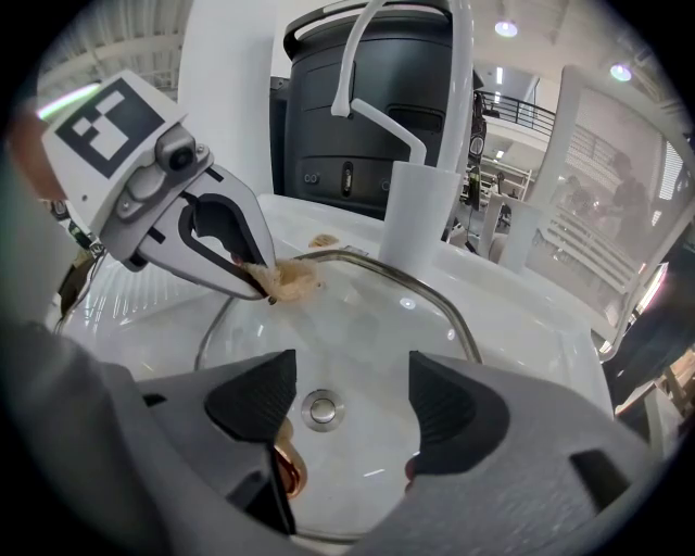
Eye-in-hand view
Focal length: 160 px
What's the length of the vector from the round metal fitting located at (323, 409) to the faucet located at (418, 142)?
333 millimeters

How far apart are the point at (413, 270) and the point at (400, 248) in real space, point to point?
26 millimeters

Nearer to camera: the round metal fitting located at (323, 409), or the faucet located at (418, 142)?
the faucet

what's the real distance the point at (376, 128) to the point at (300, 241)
322 millimeters

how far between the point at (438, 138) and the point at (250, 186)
503 millimeters

